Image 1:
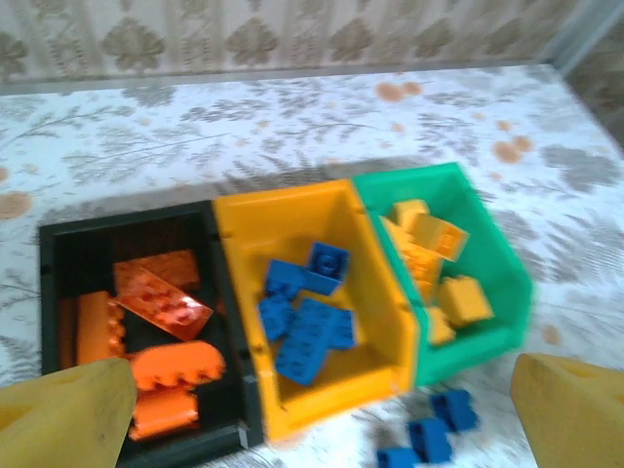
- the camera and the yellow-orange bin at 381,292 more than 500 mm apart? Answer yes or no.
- No
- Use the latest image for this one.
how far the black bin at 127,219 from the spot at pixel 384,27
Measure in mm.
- 445 mm
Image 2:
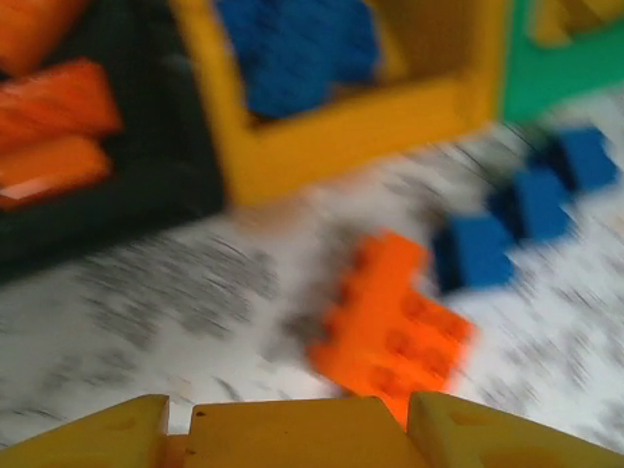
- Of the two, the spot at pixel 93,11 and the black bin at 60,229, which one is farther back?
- The spot at pixel 93,11
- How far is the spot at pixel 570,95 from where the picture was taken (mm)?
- 242 mm
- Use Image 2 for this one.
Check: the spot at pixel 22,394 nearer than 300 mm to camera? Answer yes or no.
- Yes
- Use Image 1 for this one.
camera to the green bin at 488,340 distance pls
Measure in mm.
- 328 mm
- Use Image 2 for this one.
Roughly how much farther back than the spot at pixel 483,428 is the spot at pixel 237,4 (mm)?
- 160 mm
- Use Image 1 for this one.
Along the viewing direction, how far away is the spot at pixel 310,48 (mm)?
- 522 mm
